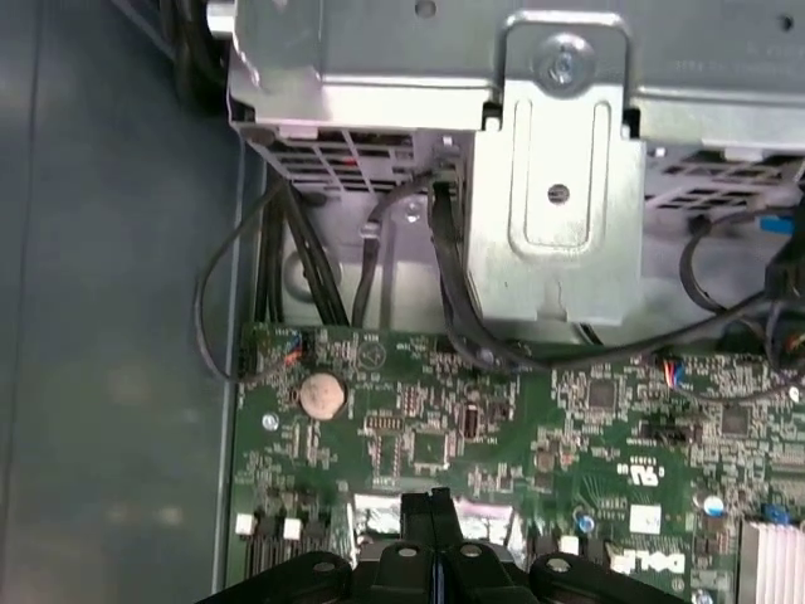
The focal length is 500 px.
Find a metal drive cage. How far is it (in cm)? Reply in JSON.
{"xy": [555, 165], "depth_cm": 14.0}
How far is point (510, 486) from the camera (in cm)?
22.0
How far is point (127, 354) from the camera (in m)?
0.144
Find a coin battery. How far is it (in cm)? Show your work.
Pixel: (321, 394)
Opposite edges: (305, 379), (337, 412)
Apparent size = √((337 - 305)² + (412 - 379)²) = 46 px
True size ≈ 2.0 cm
Distance from the camera = focal length · true size / apparent size = 500 · 2.0 / 46 = 21.7 cm
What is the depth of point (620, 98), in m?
0.139
